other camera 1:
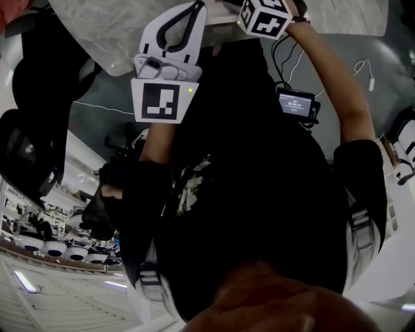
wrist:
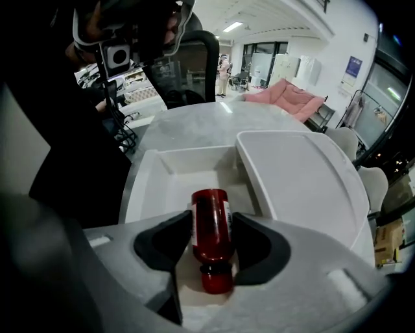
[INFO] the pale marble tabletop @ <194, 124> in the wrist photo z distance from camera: 11.5 inches
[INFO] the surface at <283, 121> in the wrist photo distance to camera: 13.1 inches
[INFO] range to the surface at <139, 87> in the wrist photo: 81.3 inches
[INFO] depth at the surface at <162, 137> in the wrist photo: 10.2 inches
